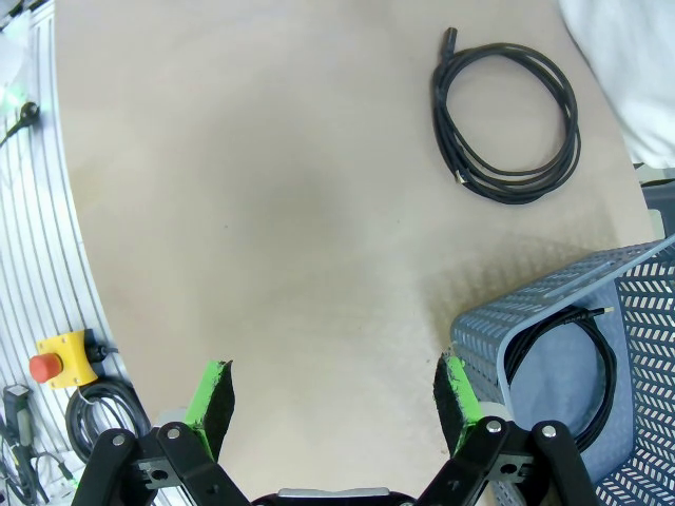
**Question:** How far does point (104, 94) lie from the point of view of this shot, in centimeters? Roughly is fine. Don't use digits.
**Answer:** Thirty-three centimetres

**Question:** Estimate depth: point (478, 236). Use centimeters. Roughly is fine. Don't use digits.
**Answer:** Thirty-four centimetres

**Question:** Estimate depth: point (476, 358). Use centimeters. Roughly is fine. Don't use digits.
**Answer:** Twenty-six centimetres

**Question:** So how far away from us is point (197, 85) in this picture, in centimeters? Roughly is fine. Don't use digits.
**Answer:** Thirty-three centimetres

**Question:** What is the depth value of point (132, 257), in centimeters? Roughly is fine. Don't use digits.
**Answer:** Thirty-three centimetres

